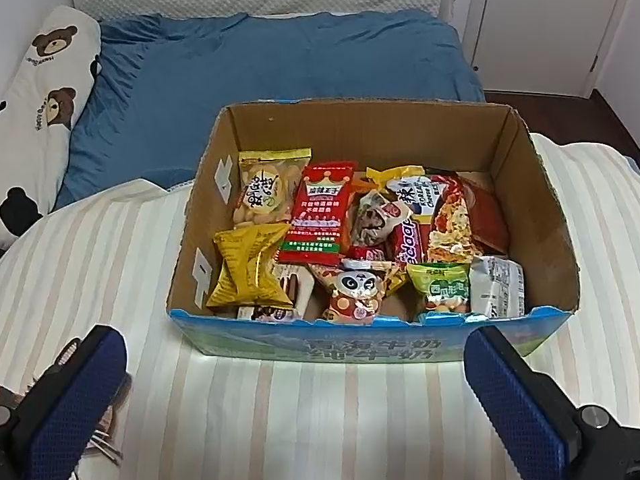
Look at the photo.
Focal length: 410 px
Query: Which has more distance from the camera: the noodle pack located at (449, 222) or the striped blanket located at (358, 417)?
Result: the noodle pack
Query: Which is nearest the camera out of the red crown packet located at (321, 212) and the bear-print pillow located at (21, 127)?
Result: the red crown packet
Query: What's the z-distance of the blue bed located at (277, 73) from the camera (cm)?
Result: 121.7 cm
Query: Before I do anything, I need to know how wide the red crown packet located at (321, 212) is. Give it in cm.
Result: 5.6 cm
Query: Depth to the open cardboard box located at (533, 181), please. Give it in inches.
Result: 14.4 in
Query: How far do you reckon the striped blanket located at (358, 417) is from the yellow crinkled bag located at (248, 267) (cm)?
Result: 17.0 cm
